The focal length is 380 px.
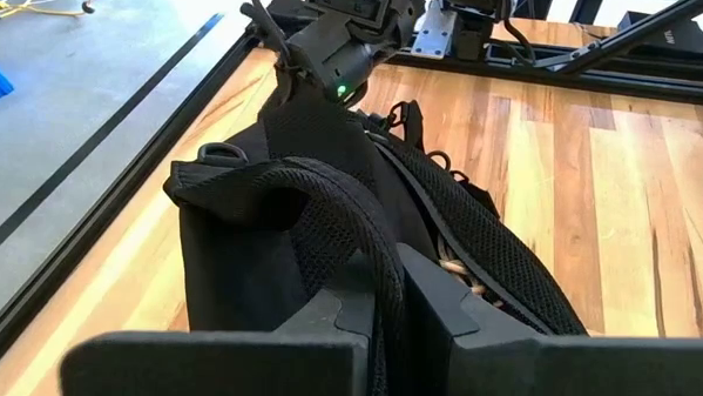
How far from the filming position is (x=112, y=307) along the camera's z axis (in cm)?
39.5

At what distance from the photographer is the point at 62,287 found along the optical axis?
1.352 ft

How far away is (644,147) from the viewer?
0.493 metres

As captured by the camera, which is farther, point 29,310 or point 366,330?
point 29,310

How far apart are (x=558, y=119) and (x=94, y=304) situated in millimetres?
622

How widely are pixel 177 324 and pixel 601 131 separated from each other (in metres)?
0.576

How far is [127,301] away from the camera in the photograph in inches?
15.72

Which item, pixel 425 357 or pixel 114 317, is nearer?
pixel 425 357

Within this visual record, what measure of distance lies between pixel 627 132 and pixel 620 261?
0.214 meters

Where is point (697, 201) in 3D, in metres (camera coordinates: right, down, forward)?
(0.401, 0.004, 0.438)

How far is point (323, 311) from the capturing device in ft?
0.217

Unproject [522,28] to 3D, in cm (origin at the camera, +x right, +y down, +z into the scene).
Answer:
(30.4, -30.1, 67.2)

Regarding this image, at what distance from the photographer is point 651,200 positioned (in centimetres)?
44.1

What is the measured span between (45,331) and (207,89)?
38.9 centimetres

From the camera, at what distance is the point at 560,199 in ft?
1.475

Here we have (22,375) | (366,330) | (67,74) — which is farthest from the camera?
(67,74)

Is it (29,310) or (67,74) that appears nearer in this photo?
(29,310)

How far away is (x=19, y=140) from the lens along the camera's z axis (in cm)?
164.6

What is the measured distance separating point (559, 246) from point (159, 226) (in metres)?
0.462

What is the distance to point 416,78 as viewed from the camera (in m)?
0.608

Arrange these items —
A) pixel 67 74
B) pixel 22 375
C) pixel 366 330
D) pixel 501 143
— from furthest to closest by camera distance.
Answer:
1. pixel 67 74
2. pixel 501 143
3. pixel 22 375
4. pixel 366 330

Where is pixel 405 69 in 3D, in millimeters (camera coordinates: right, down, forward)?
(88, -210, 622)

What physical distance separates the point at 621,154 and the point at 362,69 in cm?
38.3
